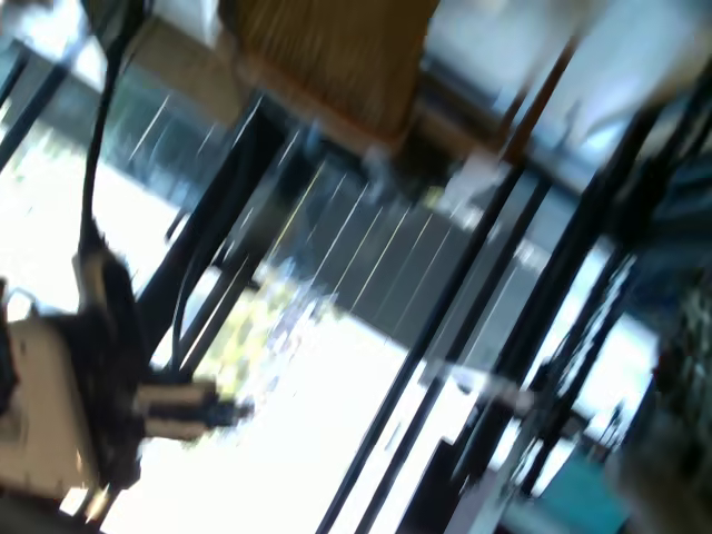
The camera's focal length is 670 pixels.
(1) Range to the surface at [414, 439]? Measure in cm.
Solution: 264
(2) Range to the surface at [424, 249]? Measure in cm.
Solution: 274
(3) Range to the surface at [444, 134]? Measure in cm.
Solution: 222
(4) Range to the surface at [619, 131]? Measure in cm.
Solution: 215
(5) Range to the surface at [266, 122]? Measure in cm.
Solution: 268
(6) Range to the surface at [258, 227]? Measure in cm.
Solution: 269
